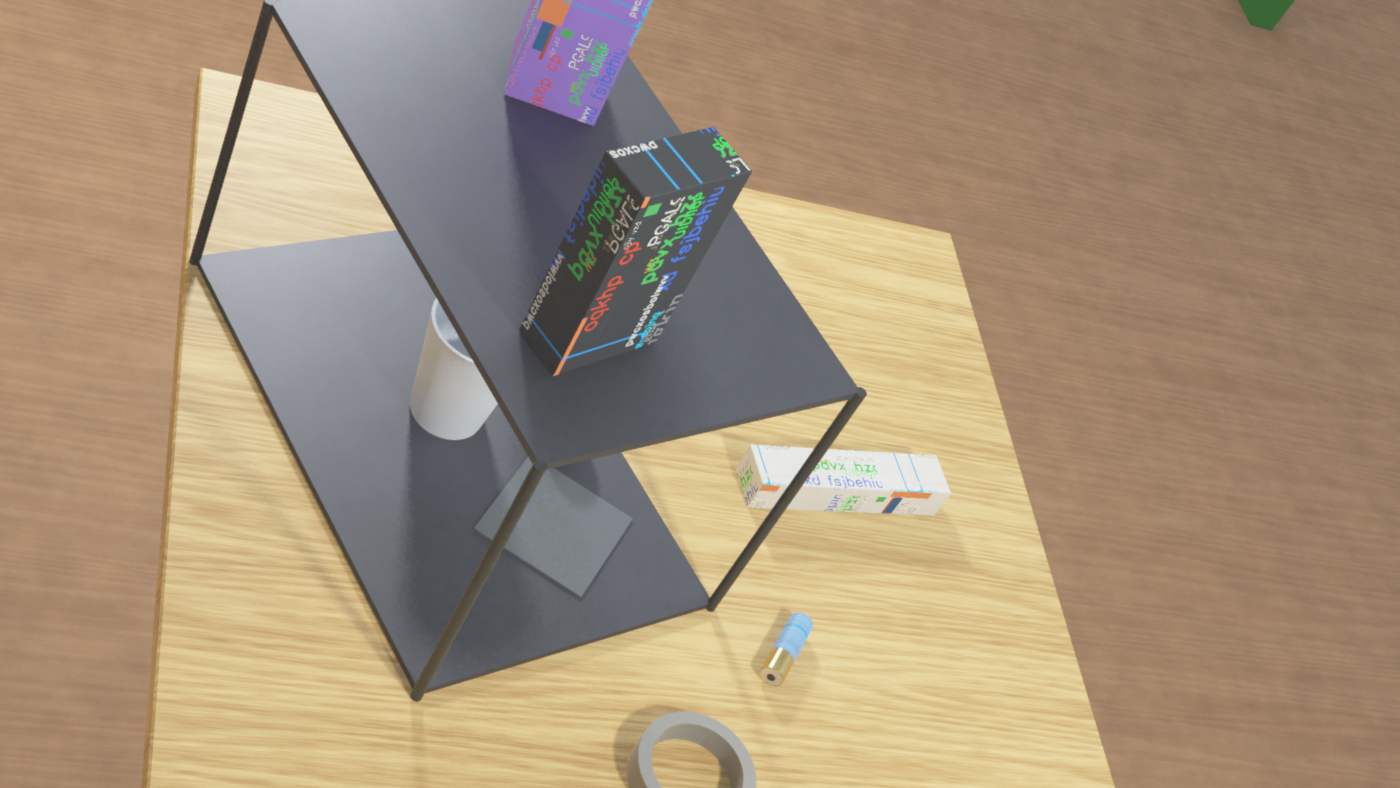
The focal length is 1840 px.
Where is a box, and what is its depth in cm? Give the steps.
Pixel: (633, 247)
Edge pixels: (558, 373), (696, 130)
Size in the image = √((696 − 558)² + (373 − 130)²) = 279 px
True size ≈ 18.9 cm
Depth = focal length × true size / size in the image = 1840 × 18.9 / 279 = 124.6 cm
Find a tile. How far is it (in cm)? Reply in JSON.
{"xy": [558, 528], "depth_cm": 152.1}
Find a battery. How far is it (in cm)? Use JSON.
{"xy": [786, 649], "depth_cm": 151.8}
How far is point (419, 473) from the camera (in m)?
1.504
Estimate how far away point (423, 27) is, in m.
1.422
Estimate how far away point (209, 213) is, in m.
1.519
